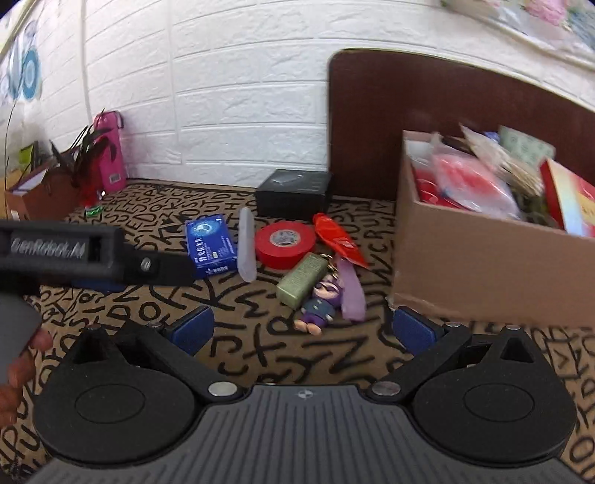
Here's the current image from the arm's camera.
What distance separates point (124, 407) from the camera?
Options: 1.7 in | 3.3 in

1.7 in

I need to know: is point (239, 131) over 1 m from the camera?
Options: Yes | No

No

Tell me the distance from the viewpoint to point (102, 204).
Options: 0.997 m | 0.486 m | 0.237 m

0.486 m

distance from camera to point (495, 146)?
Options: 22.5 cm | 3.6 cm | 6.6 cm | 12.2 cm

22.5 cm

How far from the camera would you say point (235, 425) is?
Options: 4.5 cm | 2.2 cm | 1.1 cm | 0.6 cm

4.5 cm

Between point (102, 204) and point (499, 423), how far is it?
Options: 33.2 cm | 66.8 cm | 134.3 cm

66.8 cm

